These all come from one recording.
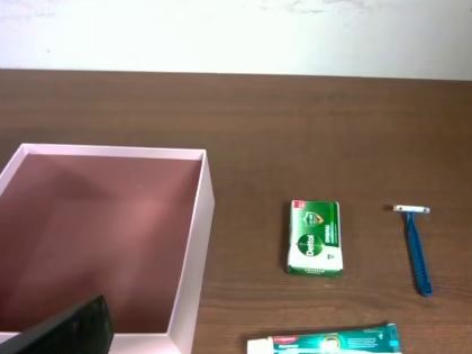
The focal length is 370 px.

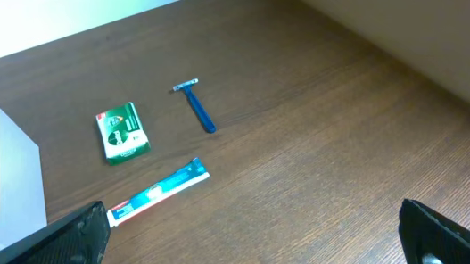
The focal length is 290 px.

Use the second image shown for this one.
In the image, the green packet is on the left.
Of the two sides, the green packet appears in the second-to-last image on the right.
